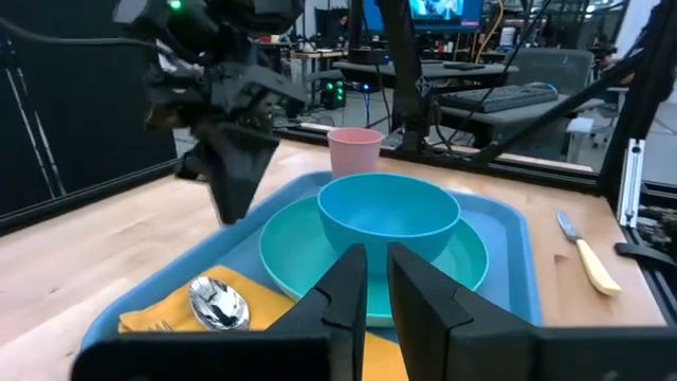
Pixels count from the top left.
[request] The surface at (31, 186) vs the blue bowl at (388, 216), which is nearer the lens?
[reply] The blue bowl at (388, 216)
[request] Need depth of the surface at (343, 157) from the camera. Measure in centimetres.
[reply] 50.4 centimetres
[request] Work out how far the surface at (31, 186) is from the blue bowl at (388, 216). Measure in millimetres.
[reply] 2379 millimetres
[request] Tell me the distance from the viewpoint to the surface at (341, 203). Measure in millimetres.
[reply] 423 millimetres
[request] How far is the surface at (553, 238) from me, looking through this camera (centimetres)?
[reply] 48.5 centimetres
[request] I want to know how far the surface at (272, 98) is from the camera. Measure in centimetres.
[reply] 27.5 centimetres
